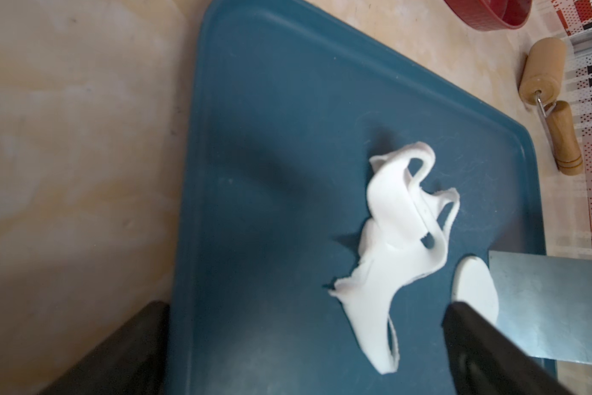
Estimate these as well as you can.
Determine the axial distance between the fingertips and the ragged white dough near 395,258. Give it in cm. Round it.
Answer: ~5 centimetres
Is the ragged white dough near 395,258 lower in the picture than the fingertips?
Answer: No
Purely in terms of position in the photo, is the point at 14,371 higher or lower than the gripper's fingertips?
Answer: Lower
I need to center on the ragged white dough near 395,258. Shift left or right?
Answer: Right
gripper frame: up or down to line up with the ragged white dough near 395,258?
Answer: Down
